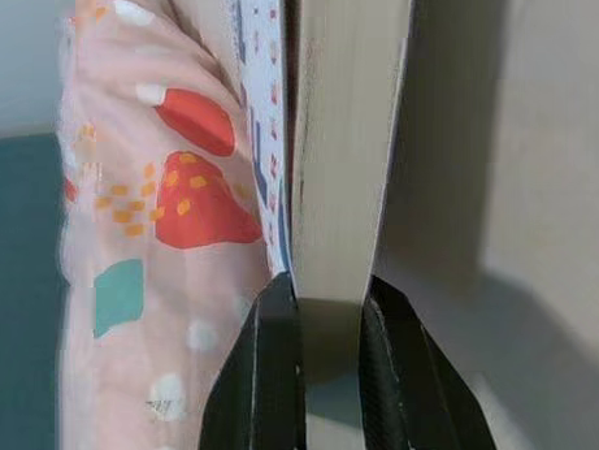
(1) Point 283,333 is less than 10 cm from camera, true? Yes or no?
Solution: yes
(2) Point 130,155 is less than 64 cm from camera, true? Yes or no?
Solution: yes
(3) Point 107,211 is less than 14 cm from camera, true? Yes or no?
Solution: no
